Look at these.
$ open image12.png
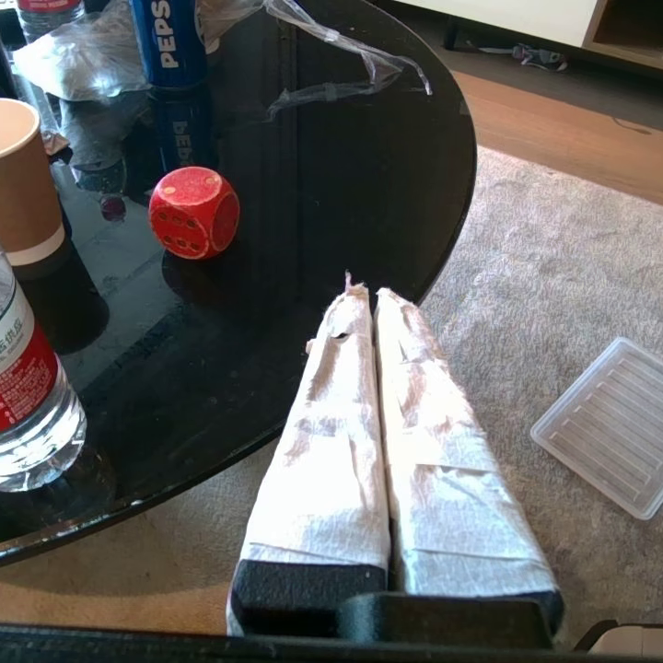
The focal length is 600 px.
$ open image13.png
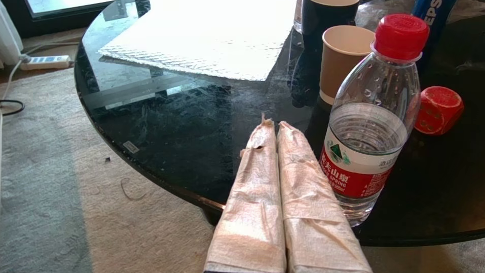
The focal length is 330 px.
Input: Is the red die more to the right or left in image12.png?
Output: left
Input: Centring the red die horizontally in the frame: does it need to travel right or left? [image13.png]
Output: left
